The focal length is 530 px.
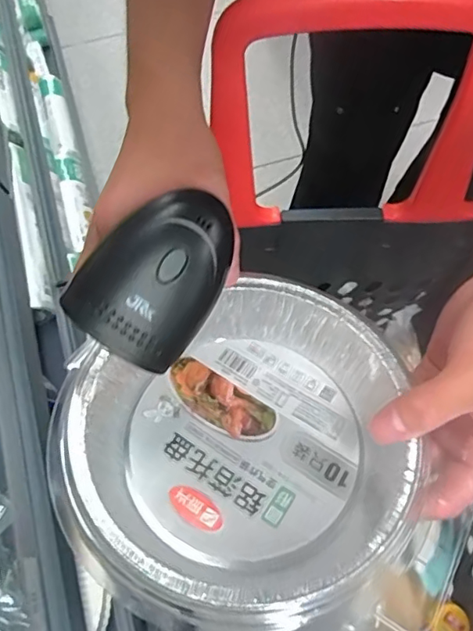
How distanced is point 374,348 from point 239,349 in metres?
0.086

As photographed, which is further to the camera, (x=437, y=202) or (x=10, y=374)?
(x=437, y=202)

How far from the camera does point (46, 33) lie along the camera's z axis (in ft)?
4.125

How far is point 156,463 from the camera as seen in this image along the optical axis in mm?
295

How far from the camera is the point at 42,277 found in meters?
0.740

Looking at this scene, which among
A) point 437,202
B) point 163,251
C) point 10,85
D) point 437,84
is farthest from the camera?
point 10,85

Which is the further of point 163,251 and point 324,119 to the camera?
point 324,119

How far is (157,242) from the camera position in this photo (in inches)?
10.45

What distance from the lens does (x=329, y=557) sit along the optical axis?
0.883 feet

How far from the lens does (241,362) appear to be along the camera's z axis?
0.337 meters

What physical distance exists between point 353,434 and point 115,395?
14.0cm

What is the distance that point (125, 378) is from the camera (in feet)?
1.054

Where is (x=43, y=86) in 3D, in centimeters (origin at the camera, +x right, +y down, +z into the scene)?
(-43.8, -52.0, 117.9)

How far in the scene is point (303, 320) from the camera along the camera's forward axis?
32.7 centimetres

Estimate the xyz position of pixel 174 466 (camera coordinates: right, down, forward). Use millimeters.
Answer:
(-33, 82, 295)

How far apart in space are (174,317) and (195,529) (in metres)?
0.107

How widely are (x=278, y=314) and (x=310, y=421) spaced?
6.7 cm

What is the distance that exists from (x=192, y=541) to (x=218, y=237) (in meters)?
0.153

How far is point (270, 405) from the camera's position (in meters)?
0.321

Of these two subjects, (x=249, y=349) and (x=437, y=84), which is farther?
(x=437, y=84)

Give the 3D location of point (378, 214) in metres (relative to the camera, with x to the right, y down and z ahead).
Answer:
(0.147, -0.105, 0.541)

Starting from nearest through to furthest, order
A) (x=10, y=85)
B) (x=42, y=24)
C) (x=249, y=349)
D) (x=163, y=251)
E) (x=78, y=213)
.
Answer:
1. (x=163, y=251)
2. (x=249, y=349)
3. (x=10, y=85)
4. (x=78, y=213)
5. (x=42, y=24)

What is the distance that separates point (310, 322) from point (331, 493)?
0.323 feet
